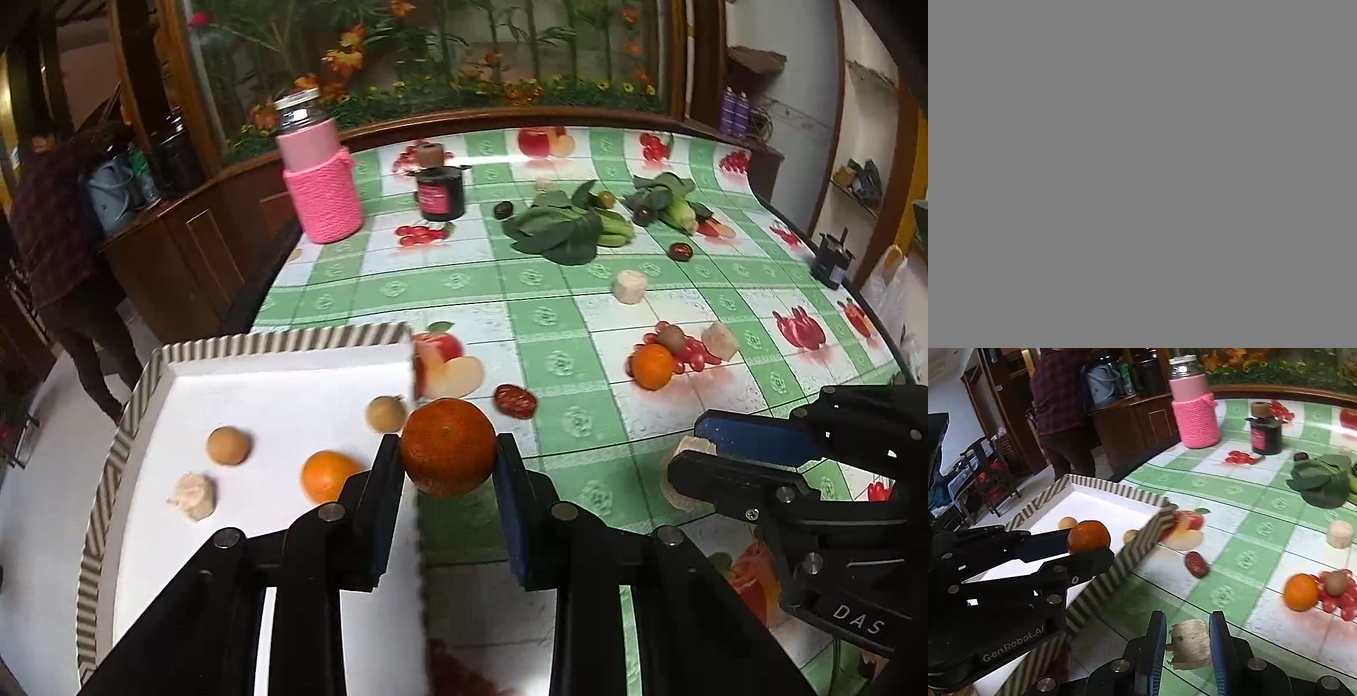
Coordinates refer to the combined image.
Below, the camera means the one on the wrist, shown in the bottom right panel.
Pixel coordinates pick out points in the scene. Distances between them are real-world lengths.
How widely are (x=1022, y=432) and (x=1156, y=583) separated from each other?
3.798 meters

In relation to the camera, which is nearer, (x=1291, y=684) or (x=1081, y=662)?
(x=1291, y=684)

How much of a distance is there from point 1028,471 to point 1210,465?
378.4 centimetres

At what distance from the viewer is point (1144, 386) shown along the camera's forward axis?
1.324 meters

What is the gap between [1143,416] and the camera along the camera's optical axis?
4.565 feet

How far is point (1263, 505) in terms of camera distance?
27.6 centimetres

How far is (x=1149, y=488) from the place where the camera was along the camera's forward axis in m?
0.392

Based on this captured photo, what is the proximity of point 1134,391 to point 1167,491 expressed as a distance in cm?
133.0

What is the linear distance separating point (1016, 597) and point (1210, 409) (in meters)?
0.434

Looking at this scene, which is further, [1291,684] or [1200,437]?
[1200,437]

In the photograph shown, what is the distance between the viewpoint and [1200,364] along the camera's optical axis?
1157 mm

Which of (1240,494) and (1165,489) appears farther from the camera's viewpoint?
(1165,489)

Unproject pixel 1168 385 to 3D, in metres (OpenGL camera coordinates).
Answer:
(0.115, 0.813, -1.295)

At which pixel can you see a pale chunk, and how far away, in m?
(1189, 644), 0.105 m

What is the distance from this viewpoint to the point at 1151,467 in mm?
445

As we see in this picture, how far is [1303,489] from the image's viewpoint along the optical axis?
0.265m

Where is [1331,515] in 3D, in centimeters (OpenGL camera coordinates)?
(21.7, 1.5, -22.6)

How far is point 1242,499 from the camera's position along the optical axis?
0.972 feet
